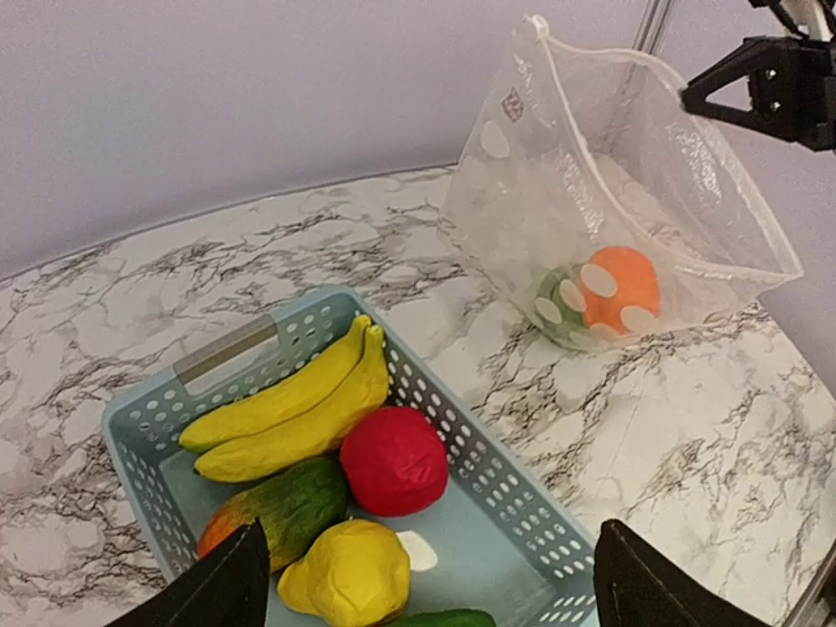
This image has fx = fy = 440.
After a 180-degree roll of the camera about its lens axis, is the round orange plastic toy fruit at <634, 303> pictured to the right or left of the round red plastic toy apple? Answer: left
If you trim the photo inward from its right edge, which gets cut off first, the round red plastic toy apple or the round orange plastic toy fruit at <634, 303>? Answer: the round orange plastic toy fruit
